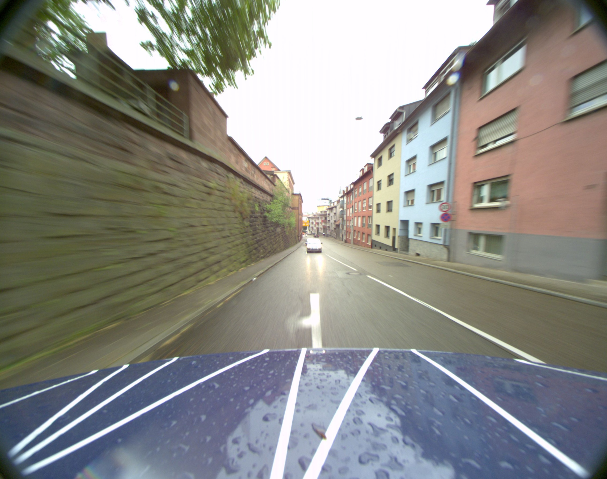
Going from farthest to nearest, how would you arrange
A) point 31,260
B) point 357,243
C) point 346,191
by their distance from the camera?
point 346,191 → point 357,243 → point 31,260

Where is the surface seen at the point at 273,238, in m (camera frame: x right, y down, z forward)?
(-2.89, -0.32, 19.90)

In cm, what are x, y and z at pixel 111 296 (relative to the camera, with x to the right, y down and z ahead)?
(-336, 95, 371)

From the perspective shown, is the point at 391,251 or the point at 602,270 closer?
the point at 602,270

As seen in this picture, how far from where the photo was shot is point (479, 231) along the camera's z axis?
10806mm

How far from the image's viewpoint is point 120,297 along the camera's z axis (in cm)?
388

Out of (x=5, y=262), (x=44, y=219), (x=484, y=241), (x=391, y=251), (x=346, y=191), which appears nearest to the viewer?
(x=5, y=262)

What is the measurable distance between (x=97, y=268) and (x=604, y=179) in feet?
41.6

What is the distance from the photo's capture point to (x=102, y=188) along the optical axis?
3.95 meters

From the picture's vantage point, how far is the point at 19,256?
2.66 meters

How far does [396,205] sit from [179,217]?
20.0m

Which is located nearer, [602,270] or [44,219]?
[44,219]

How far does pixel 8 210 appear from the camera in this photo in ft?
8.68

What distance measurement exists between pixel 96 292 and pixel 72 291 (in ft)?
1.10

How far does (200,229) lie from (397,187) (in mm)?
19302

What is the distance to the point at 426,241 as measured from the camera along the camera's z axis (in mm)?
15677

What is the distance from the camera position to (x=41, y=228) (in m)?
2.93

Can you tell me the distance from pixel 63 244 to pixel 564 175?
43.3 ft

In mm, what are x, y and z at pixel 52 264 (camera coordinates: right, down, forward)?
(-3542, 314, 2990)

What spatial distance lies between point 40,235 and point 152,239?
2.01m

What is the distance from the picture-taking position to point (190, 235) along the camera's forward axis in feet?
21.4

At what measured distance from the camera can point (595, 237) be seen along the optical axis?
6417 millimetres
